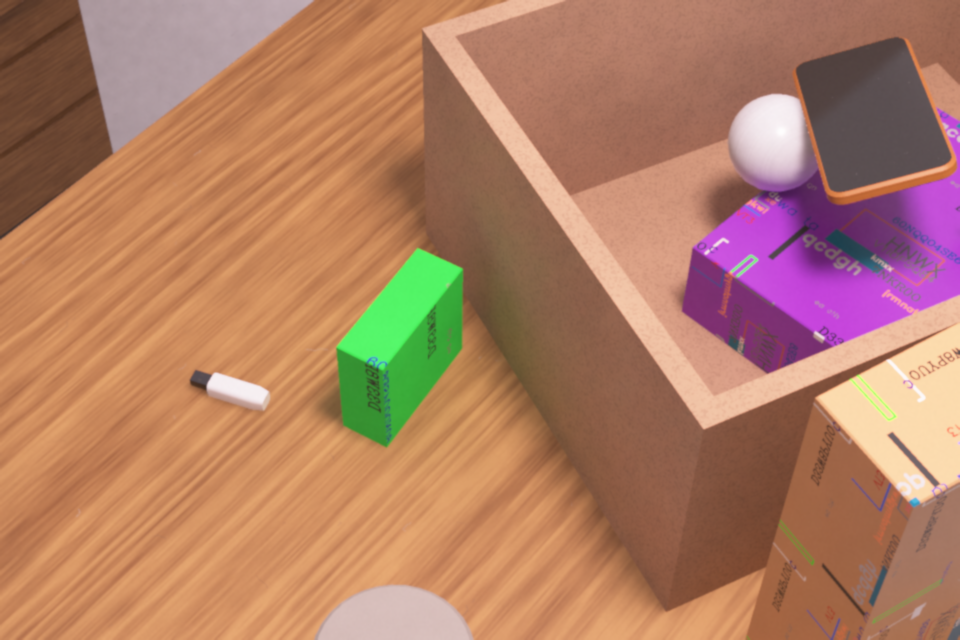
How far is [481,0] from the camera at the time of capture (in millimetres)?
1185

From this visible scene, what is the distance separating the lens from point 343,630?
71.6 centimetres

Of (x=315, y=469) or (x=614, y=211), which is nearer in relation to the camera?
(x=315, y=469)

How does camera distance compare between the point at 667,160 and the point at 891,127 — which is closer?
the point at 891,127

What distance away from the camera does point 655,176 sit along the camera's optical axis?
107.4cm

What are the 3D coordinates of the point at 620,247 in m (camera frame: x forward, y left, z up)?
(1.035, -0.088, 0.046)

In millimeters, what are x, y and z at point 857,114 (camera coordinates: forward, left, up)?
(917, -210, 114)

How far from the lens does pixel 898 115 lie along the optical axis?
904 mm

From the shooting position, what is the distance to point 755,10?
1012 millimetres

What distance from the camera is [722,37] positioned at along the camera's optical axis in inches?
40.01

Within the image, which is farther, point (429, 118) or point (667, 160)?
point (667, 160)

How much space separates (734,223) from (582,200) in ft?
0.415

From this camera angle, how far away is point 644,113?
1.035 meters

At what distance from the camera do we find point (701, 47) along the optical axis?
1.014 meters

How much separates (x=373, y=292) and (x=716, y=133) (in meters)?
0.256

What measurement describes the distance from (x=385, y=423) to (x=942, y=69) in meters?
0.491

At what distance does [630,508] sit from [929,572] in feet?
0.763
